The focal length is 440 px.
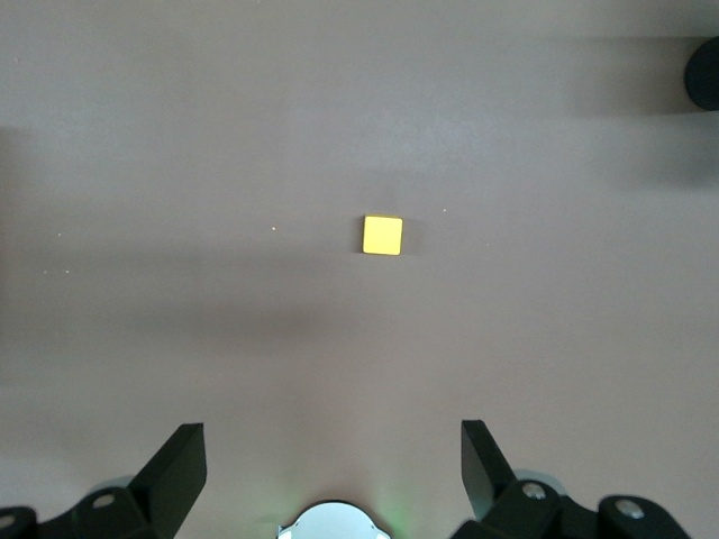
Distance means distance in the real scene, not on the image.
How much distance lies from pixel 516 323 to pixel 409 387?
192 millimetres

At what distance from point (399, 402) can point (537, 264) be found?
30.0cm

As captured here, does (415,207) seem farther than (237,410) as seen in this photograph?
No

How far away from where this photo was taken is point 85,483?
71.4 cm

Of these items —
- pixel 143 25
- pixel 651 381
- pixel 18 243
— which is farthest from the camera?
pixel 651 381

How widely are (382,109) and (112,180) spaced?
39.5cm

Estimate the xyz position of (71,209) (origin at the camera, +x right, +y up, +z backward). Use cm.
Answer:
(-42.0, 8.9, -62.3)

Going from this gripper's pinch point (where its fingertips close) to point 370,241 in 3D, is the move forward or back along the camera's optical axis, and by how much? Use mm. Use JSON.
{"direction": "forward", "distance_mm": 427}

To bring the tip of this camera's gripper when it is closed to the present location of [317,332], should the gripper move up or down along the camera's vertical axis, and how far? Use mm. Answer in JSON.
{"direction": "down", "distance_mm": 34}

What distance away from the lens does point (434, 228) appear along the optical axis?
2.075 feet

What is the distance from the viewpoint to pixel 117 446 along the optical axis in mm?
700

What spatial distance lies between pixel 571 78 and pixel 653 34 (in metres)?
0.118

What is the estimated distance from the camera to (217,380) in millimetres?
677

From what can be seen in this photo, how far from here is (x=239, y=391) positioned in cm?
68.2

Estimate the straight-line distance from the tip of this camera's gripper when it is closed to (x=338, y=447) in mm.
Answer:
585

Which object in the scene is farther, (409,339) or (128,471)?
(128,471)

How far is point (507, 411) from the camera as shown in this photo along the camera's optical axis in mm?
692

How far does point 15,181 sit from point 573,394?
0.895 meters

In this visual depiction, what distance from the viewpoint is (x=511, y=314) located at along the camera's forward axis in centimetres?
65.9

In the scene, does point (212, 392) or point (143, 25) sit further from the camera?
point (212, 392)

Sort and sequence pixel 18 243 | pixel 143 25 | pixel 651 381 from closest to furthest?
pixel 143 25 → pixel 18 243 → pixel 651 381

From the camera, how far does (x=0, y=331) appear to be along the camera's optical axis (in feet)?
2.160

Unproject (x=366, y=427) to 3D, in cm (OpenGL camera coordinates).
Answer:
(0.8, -25.0, -69.6)

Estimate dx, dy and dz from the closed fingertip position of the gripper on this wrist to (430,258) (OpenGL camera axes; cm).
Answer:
(11.2, 7.8, -47.7)

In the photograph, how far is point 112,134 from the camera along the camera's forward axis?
0.602 metres

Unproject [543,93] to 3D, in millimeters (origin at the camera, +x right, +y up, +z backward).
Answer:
(249, 245, -595)

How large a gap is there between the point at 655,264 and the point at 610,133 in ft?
0.684
